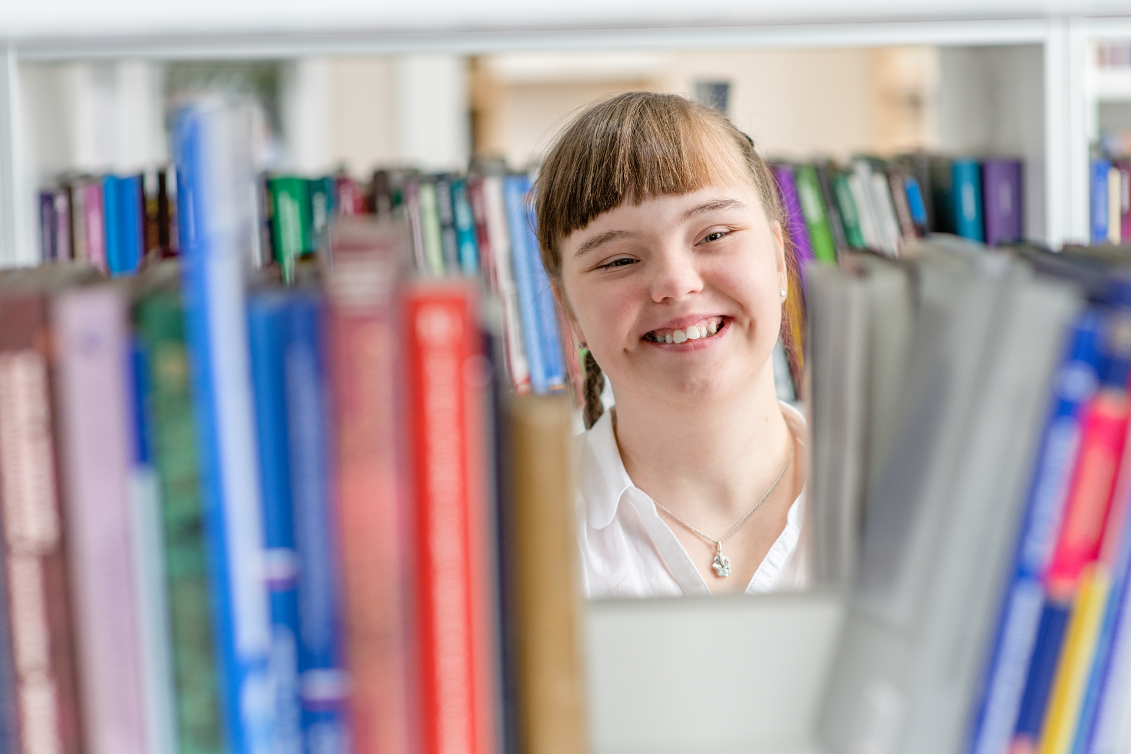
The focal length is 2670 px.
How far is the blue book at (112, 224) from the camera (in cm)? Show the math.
Edge pixels: (110, 174), (114, 274)
True size ≈ 6.8 cm
Size in pixels = sqrt((114 - 110)^2 + (274 - 174)^2) = 100 px
Depth = focal length * true size / size in pixels = 2670 * 6.8 / 100 = 181.6 cm
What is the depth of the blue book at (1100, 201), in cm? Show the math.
Edge pixels: (1101, 158), (1100, 243)
True size ≈ 6.0 cm
Size in pixels = sqrt((1101 - 1100)^2 + (243 - 158)^2) = 85 px
Depth = focal length * true size / size in pixels = 2670 * 6.0 / 85 = 188.5 cm
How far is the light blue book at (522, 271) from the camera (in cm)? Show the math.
Edge pixels: (514, 176), (536, 393)
True size ≈ 15.5 cm
Size in pixels = sqrt((536 - 514)^2 + (393 - 176)^2) = 218 px
Depth = focal length * true size / size in pixels = 2670 * 15.5 / 218 = 189.8 cm
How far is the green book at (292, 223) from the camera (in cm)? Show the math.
Edge pixels: (281, 176), (291, 282)
True size ≈ 7.5 cm
Size in pixels = sqrt((291 - 281)^2 + (282 - 176)^2) = 106 px
Depth = focal length * true size / size in pixels = 2670 * 7.5 / 106 = 188.9 cm
